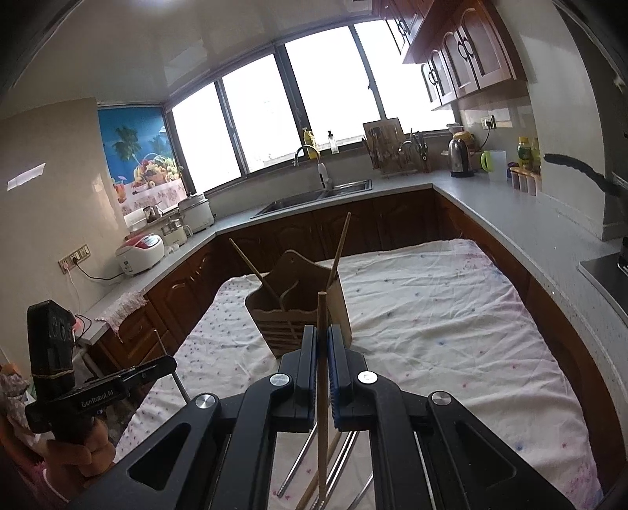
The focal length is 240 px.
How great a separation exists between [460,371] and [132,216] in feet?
6.863

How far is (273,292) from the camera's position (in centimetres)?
43.0

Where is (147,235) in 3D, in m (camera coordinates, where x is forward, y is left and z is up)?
(1.278, 1.116, 0.213)

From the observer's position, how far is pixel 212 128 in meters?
1.905

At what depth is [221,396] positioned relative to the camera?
37.3 centimetres

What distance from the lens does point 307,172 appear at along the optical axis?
72.87 inches

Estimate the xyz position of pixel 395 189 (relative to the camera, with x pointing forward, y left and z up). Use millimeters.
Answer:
(1244, -427, 435)

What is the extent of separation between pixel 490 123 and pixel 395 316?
60.76 inches

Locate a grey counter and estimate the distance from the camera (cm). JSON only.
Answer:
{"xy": [510, 212], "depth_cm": 59.1}

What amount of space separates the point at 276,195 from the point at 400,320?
1.804 metres

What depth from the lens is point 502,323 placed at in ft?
1.075

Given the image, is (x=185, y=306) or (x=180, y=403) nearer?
(x=180, y=403)

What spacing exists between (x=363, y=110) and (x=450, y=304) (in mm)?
1847

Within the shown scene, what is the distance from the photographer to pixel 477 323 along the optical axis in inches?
13.92

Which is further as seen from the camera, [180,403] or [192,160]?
[192,160]

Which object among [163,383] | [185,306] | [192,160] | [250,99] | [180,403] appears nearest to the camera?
[180,403]

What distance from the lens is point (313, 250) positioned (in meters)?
1.518

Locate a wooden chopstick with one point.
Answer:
(322,314)

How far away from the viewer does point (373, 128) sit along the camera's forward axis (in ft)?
4.674

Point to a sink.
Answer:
[314, 198]
